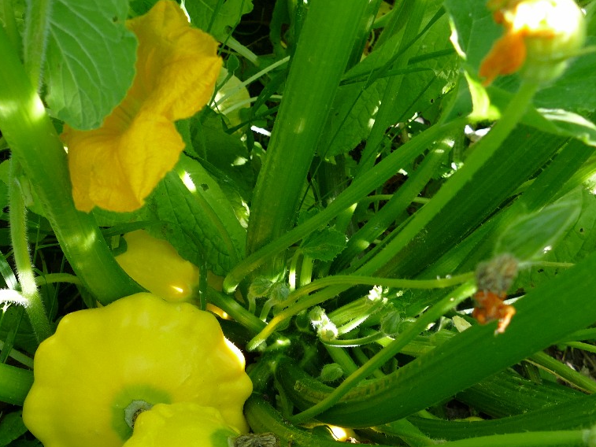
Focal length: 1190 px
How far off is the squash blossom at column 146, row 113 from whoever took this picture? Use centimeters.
60.5 cm.

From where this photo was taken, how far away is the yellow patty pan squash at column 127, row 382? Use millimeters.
668 mm.

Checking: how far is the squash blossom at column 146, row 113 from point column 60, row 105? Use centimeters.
5.3 cm.

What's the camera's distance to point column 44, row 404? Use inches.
26.7 in.

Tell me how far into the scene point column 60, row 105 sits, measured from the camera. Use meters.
0.571 m.

